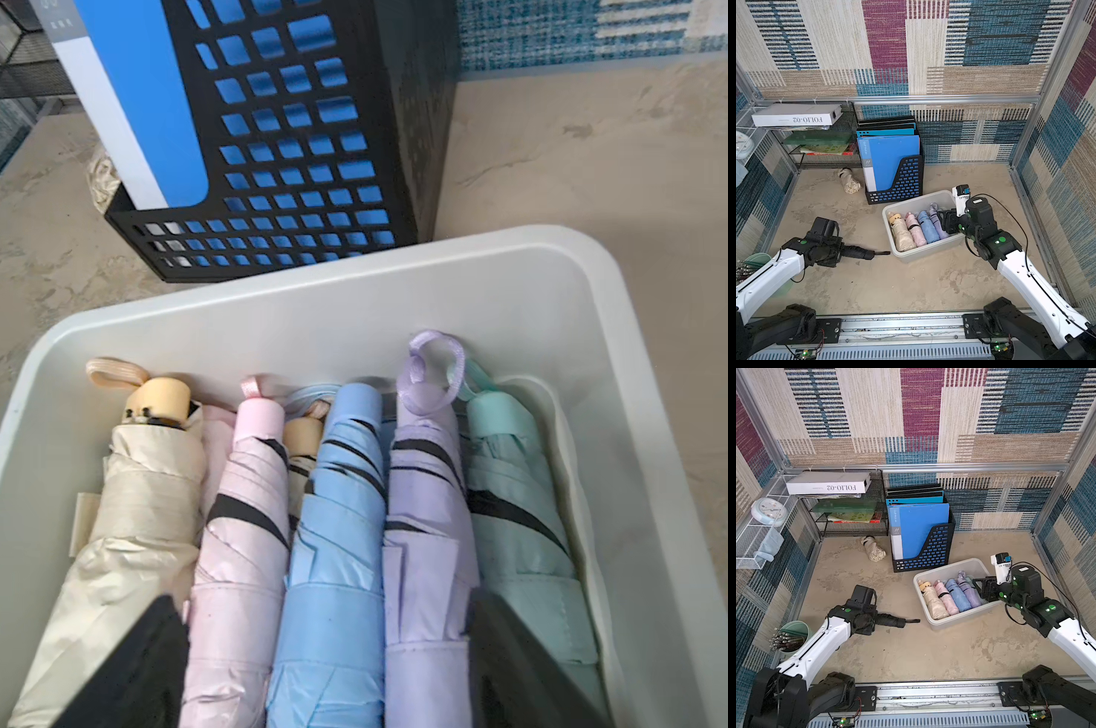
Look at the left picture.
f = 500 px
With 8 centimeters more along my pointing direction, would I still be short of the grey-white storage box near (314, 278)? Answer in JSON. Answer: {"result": true}
